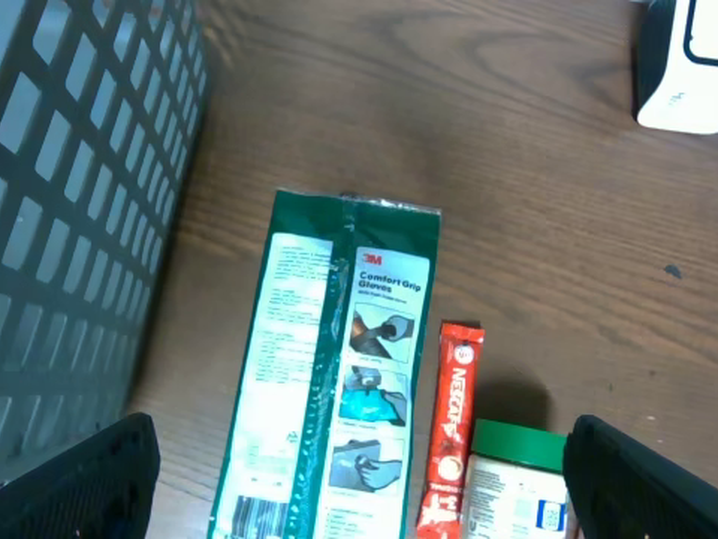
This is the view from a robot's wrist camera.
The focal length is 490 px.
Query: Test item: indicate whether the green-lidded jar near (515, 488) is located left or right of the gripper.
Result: right
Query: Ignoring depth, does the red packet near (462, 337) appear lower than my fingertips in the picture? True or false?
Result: False.
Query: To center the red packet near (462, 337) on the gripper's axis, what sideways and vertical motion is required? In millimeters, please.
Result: right: 82 / down: 142
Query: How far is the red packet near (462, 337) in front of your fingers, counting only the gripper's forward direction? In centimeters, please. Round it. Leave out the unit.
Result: 25
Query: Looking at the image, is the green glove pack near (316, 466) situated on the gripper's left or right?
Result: left
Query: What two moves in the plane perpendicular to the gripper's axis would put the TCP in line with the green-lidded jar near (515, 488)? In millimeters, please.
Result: right: 98 / down: 182
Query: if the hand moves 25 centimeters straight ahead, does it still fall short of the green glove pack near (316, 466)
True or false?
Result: False.
